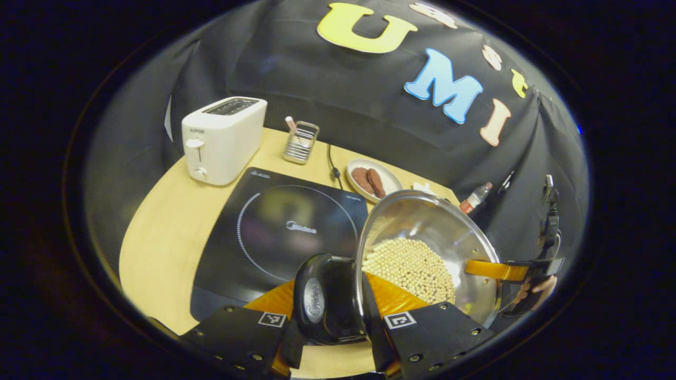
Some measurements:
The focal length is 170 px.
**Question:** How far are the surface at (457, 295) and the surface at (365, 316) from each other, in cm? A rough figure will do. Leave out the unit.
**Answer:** 22

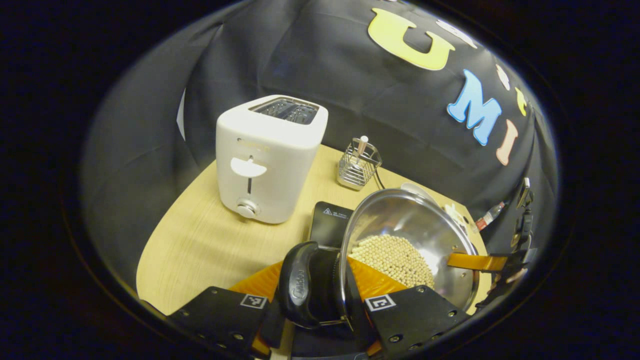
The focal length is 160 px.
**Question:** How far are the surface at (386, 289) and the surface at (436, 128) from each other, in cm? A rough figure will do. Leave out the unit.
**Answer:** 51

